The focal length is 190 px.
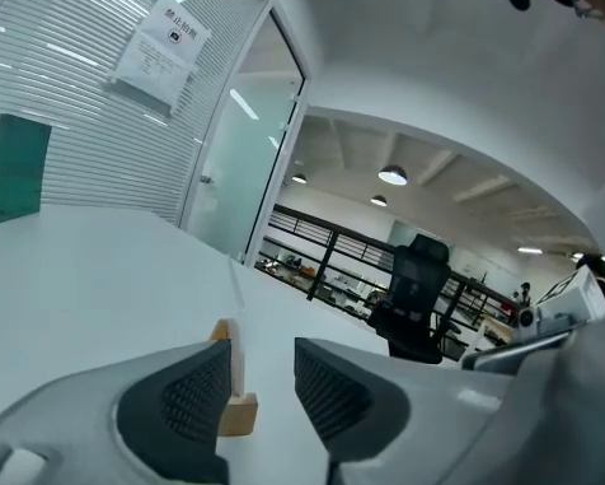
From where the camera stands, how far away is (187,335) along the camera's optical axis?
0.213m

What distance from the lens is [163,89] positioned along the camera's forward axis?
0.573 m

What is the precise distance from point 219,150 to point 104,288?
1196 millimetres

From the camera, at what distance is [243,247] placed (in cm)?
194.2

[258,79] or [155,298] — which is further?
[258,79]

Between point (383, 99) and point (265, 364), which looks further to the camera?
point (383, 99)

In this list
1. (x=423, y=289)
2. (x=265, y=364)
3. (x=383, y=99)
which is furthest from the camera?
(x=383, y=99)

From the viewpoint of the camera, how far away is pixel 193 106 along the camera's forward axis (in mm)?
763

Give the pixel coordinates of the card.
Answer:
(237, 348)

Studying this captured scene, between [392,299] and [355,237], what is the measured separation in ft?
2.239

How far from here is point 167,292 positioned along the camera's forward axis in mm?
276

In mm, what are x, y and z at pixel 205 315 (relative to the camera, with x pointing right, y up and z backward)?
(-154, -118, -271)

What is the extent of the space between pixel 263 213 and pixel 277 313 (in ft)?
5.378

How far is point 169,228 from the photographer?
598 millimetres

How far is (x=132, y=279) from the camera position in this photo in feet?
0.845

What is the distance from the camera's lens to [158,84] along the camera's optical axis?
0.540 metres

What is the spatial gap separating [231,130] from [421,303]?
199.6 centimetres

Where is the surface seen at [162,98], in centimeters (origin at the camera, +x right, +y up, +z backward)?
(-59.2, 65.1, -59.0)
